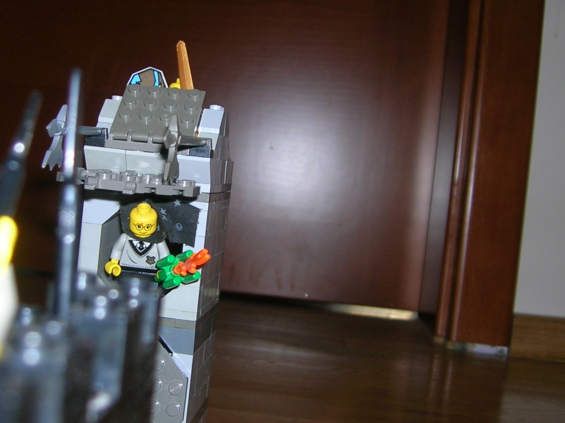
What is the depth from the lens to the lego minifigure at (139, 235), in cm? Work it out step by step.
Opposite edges: (147, 202), (112, 276)
True size across the line of sight ≈ 3.1 cm
Size in pixels = sqrt((147 - 112)^2 + (276 - 202)^2) = 82 px
Focal length ≈ 970 px
Distance from the camera = focal length * true size / size in pixels = 970 * 3.1 / 82 = 36.7 cm
